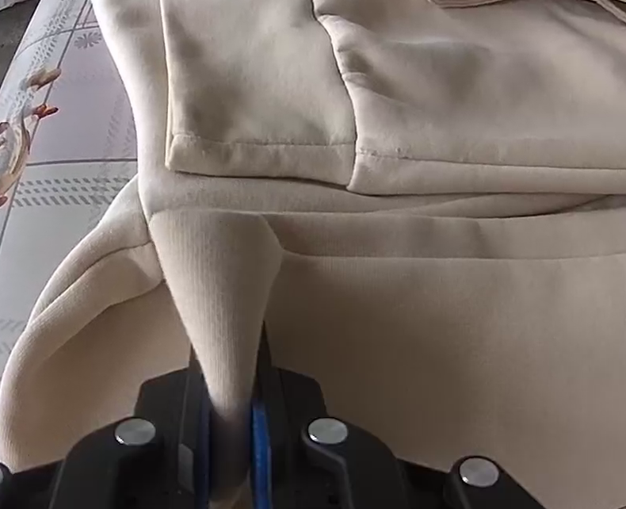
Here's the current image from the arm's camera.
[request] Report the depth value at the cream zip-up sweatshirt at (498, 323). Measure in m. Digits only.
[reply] 0.142
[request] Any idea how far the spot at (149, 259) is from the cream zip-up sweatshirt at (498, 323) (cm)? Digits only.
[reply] 10.7
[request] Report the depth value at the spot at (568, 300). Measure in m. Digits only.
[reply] 0.146
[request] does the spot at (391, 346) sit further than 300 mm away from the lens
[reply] Nope.
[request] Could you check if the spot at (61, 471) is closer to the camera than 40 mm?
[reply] Nope.
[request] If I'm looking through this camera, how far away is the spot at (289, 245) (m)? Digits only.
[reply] 0.144
